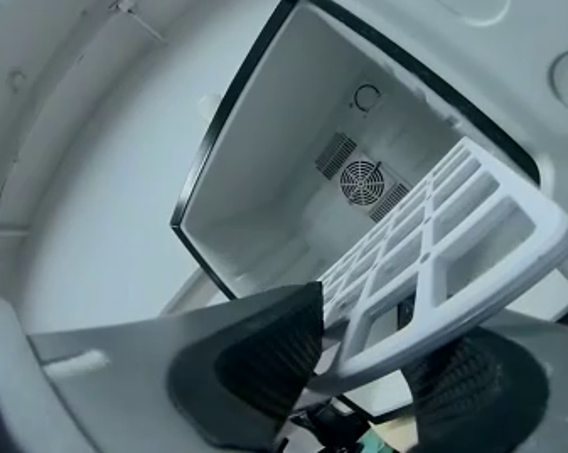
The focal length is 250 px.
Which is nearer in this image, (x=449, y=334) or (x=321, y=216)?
(x=449, y=334)

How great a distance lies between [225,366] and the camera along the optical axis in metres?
0.07

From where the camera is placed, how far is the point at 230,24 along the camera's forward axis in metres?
1.54

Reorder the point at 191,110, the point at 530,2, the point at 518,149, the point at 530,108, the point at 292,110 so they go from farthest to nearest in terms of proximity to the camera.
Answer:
the point at 191,110 → the point at 292,110 → the point at 518,149 → the point at 530,108 → the point at 530,2

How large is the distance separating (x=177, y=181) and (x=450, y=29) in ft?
5.75

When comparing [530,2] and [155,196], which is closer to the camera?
[530,2]

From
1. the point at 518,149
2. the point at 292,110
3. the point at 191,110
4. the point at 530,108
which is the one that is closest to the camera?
the point at 530,108

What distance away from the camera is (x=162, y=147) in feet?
5.51

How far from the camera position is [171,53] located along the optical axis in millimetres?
1678

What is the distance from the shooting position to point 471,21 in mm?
70

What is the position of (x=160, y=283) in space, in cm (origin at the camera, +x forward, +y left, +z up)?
(171.0, 79.9, -38.4)

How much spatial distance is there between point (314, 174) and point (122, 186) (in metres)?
1.79

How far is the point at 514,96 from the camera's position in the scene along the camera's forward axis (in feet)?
0.26

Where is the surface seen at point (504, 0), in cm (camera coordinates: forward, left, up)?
(5.1, -8.5, 9.0)

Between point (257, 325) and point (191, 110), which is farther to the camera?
point (191, 110)

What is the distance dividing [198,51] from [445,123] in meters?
1.92

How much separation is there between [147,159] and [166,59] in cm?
76.8

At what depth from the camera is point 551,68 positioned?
5.4cm

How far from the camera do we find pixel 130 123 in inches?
69.43

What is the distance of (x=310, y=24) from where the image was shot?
0.21 metres

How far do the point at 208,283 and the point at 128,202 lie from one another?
2.567 feet

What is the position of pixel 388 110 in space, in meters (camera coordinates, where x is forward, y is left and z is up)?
(0.358, -0.164, 0.186)

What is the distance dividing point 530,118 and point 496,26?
0.05 metres
